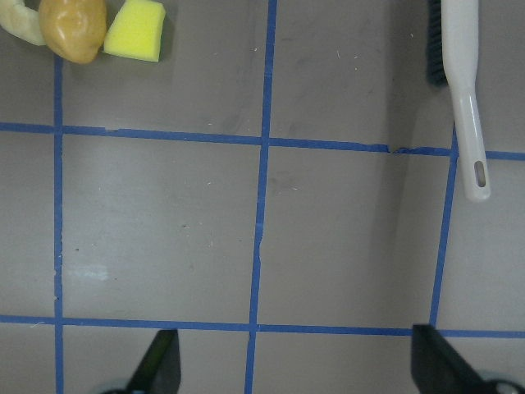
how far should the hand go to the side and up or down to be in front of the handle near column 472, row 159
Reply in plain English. Move the gripper 0.201m right and 0.073m up.
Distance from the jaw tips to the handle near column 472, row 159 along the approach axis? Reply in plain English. It's 0.242m.
